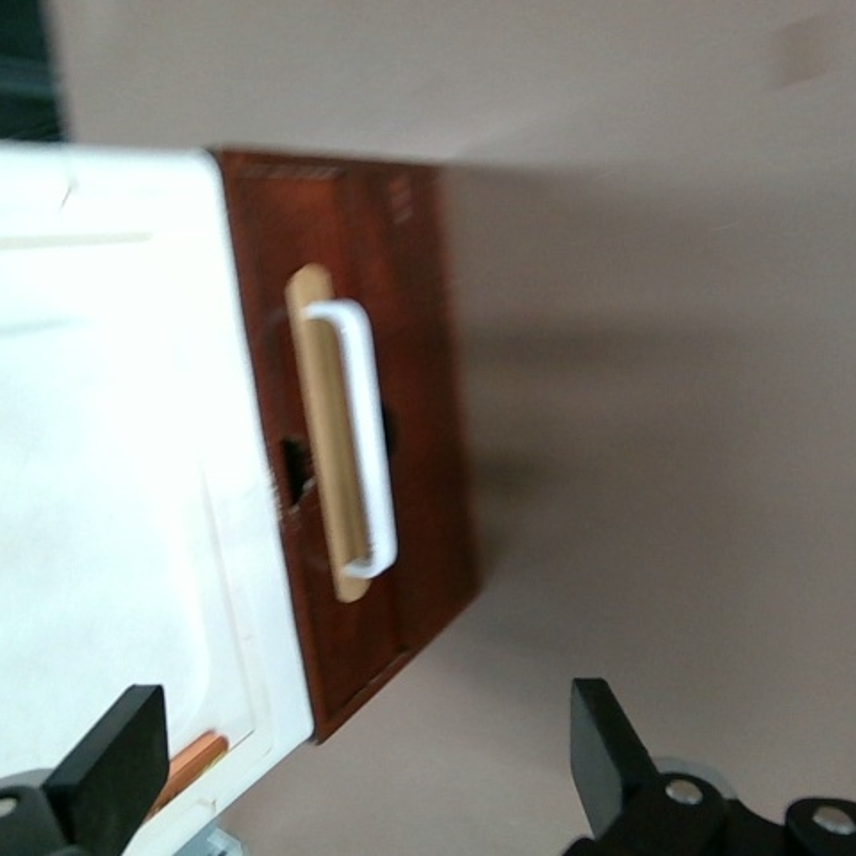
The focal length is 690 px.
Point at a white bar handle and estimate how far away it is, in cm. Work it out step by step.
Pixel: (348, 320)
Edges: (334, 300), (377, 574)
Size in pixels = sqrt((377 - 334)^2 + (574 - 300)^2) = 277 px
Physical size: about 16.7 cm
Depth = focal length * physical size / size in pixels = 690 * 16.7 / 277 = 41.6 cm
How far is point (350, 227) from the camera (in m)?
0.419
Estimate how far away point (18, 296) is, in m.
0.268
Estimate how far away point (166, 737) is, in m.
0.147
